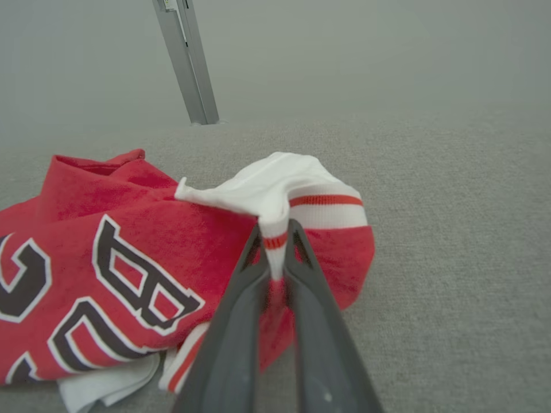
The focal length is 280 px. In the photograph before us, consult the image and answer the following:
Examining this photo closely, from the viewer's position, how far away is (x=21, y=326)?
12.8 cm

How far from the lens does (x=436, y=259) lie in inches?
6.72

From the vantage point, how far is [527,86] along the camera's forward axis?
1.918ft

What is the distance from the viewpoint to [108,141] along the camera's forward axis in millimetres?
349

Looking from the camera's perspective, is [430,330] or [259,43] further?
[259,43]

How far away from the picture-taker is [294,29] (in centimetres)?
54.8

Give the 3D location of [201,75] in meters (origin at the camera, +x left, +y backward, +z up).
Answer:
(0.164, -0.615, 0.289)

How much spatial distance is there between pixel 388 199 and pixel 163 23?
0.585 metres

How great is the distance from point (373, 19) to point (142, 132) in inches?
18.56

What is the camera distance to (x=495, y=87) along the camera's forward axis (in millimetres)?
590

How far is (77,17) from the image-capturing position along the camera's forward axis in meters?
0.548

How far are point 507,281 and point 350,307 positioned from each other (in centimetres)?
8.9

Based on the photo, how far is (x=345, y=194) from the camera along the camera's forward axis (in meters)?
0.123

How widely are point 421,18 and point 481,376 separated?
0.611 meters

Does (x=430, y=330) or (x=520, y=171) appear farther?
(x=520, y=171)

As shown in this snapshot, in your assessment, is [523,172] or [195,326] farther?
[523,172]

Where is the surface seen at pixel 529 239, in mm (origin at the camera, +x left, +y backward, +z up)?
(-158, -177, -21)

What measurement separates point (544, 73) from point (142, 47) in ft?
2.739

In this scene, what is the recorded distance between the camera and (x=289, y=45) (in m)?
0.567

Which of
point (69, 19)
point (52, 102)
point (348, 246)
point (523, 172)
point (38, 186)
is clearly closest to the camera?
point (348, 246)

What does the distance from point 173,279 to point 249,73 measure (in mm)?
571

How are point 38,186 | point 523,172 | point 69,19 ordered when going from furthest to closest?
1. point 69,19
2. point 38,186
3. point 523,172

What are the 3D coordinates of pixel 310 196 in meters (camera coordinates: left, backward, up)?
(-0.015, -0.120, 0.004)
